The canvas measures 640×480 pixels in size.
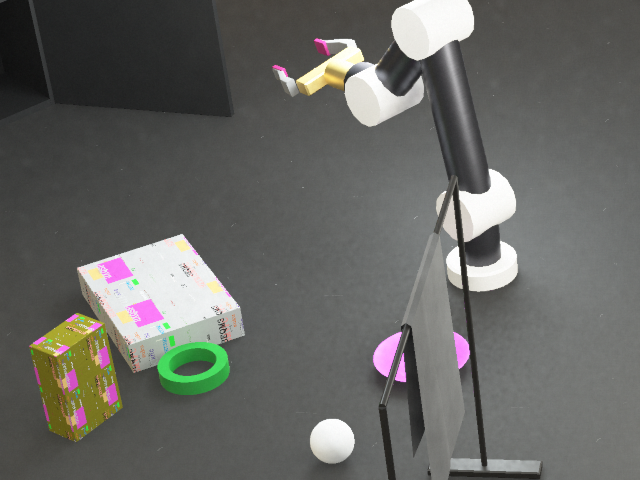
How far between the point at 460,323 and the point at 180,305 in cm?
44.9

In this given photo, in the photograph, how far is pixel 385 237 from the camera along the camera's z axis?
3441 mm

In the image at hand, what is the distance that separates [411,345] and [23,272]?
1.28 metres

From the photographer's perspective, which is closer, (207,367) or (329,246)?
(207,367)

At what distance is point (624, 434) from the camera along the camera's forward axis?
2.88 m

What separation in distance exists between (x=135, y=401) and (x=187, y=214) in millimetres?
569

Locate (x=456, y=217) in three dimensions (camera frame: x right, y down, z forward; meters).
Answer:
(0.179, -0.029, 2.636)

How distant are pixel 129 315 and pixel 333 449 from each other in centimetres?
51.0

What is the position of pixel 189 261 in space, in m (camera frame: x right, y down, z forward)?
(-0.217, 0.036, 3.348)

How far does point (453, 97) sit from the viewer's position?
3131 mm

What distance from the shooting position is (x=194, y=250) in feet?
11.08

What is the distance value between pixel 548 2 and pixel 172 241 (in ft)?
3.80

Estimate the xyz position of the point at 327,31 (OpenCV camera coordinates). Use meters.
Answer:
(0.016, -0.433, 4.185)

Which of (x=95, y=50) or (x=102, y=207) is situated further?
(x=95, y=50)

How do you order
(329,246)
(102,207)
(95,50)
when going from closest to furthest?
1. (329,246)
2. (102,207)
3. (95,50)

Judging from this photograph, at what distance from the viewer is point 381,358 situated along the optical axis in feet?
10.17

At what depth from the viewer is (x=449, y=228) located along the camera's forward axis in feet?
10.61

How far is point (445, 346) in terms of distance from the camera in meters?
2.50

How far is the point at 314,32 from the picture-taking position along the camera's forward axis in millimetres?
4189

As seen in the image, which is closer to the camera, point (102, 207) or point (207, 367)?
point (207, 367)

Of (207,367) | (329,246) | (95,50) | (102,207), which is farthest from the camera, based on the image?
(95,50)

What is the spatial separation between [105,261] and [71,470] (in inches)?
19.89

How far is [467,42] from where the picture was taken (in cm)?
405.6
